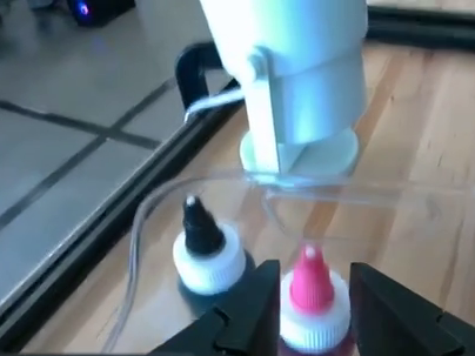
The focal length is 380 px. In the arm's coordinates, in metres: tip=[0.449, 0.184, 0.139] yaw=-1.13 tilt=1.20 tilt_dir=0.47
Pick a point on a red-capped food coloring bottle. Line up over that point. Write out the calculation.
Red-capped food coloring bottle: at (309, 317)
Where the gripper would land: (322, 281)
Error right in the image ≈ -0.004 m
Error up in the image ≈ -0.007 m
Image right, in the arm's axes = (cos(yaw), sin(yaw)) = (cos(-1.13), sin(-1.13)) = (0.427, -0.904)
Image up, in the arm's axes = (-sin(yaw), cos(yaw)) = (0.904, 0.427)
Move = error right × image right + error up × image up = -0.004 × (0.427, -0.904) + (-0.007) × (0.904, 0.427) = (-0.008, 0.001) m
New position = tip + move = (0.449, 0.184) + (-0.008, 0.001) = (0.441, 0.185) m
Length of the move = √((-0.008)² + 0.001²) = 0.008 m
Lined up to begin with (within 0.02 m)? 0.008 < 0.02, so yes
